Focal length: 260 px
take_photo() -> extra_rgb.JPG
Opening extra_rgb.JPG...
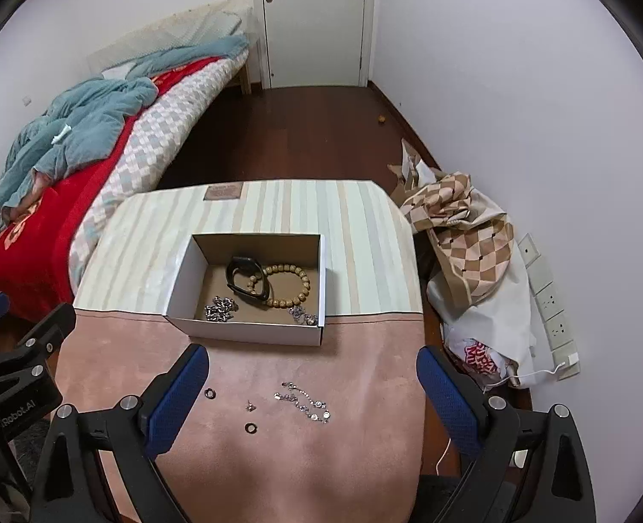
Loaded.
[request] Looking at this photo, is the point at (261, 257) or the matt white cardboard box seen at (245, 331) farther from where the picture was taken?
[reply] The point at (261, 257)
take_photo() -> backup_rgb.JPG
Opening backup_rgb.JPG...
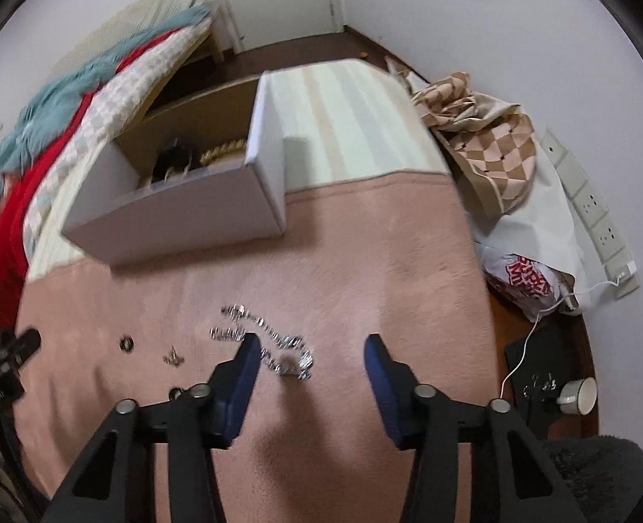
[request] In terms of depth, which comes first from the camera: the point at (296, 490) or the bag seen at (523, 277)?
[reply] The point at (296, 490)
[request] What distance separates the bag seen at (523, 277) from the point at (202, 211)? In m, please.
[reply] Approximately 0.562 metres
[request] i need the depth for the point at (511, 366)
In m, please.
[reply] Approximately 0.473 metres
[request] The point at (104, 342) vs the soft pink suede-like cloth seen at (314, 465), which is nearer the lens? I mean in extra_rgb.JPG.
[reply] The soft pink suede-like cloth seen at (314, 465)
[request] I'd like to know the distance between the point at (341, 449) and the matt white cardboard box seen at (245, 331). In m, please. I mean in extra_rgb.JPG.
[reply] Approximately 0.177 metres
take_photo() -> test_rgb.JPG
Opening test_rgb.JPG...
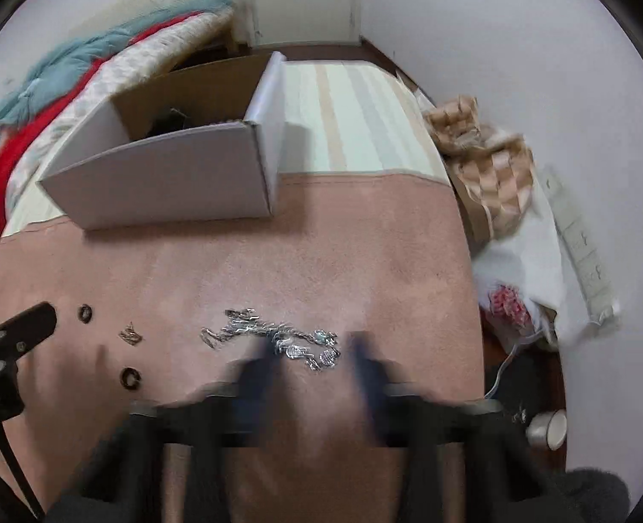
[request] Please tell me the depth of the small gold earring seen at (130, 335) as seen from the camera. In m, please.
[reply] Approximately 0.122 metres
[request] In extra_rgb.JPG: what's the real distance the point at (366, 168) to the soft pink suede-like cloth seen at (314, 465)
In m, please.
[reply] Approximately 1.275 metres
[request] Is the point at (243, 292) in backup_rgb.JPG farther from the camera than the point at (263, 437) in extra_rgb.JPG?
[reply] No
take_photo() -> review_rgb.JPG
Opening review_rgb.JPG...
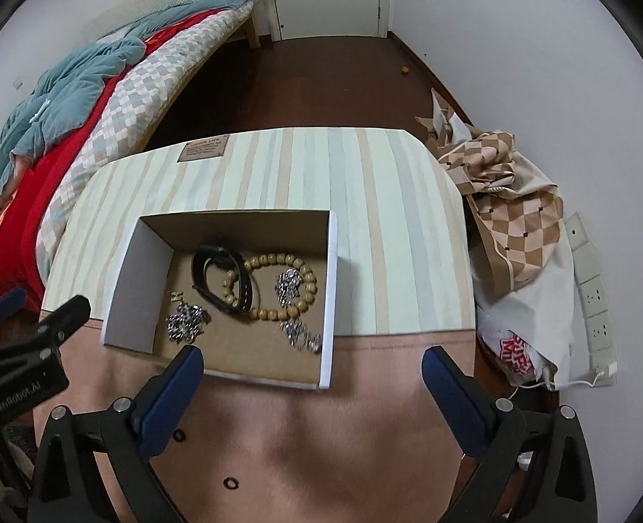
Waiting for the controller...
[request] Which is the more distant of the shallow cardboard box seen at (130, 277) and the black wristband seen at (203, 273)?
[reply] The black wristband
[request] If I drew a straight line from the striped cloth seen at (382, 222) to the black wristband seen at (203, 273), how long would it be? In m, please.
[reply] Approximately 0.187 metres
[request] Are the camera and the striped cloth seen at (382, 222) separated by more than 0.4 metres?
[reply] No
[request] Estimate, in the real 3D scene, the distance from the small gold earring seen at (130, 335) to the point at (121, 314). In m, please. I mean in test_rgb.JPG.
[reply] Approximately 0.017 metres
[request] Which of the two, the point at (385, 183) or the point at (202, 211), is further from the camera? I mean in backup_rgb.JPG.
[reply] The point at (385, 183)
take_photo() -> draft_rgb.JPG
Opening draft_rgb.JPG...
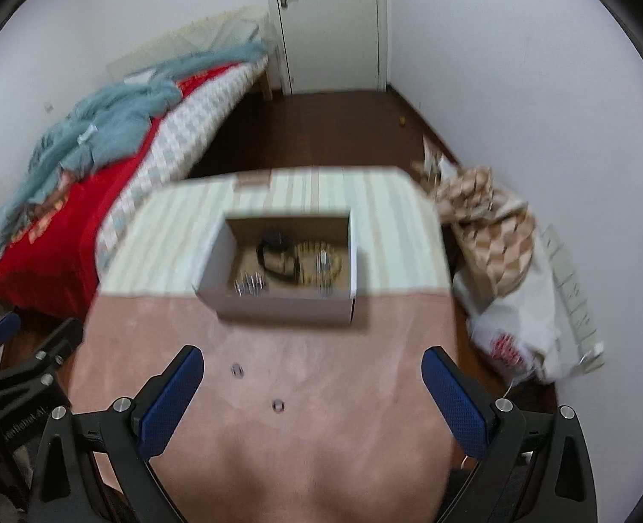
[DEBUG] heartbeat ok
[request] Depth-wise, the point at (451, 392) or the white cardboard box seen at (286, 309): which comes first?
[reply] The point at (451, 392)
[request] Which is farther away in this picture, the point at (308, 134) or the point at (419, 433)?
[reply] The point at (308, 134)
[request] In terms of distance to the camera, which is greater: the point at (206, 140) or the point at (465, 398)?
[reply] The point at (206, 140)
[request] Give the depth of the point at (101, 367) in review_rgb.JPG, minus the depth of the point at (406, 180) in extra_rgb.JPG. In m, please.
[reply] -0.676 metres
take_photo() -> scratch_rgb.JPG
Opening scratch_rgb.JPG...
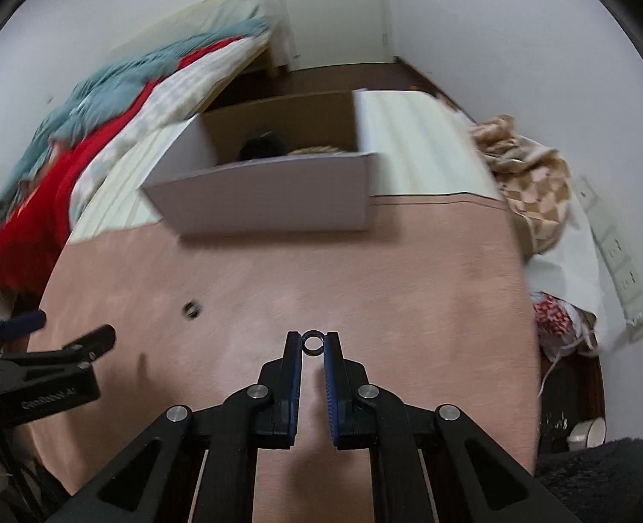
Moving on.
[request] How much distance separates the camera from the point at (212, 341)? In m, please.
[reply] Approximately 0.168 metres
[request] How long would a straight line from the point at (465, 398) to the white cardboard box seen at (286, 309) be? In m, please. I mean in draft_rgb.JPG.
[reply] Approximately 0.253 metres
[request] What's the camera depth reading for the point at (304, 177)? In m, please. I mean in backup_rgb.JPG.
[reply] Approximately 0.206 metres
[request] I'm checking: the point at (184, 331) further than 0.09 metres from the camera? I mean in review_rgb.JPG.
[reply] Yes
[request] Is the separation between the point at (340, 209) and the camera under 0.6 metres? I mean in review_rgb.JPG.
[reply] Yes
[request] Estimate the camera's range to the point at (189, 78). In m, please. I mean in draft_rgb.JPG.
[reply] Approximately 1.233 metres
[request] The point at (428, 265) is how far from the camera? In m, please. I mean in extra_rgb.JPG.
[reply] Approximately 0.815 metres
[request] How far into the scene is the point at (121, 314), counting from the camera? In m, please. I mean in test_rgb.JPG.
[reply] Approximately 0.128 metres
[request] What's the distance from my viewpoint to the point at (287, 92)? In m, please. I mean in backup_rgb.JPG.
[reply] Approximately 0.279 metres
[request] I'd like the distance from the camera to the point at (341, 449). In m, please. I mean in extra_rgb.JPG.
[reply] Approximately 0.243 metres
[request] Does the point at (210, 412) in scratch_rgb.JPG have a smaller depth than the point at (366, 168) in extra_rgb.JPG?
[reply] Yes
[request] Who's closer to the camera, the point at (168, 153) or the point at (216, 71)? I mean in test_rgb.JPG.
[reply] The point at (168, 153)
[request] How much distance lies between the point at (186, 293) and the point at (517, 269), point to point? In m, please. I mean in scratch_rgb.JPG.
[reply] Approximately 0.271 metres
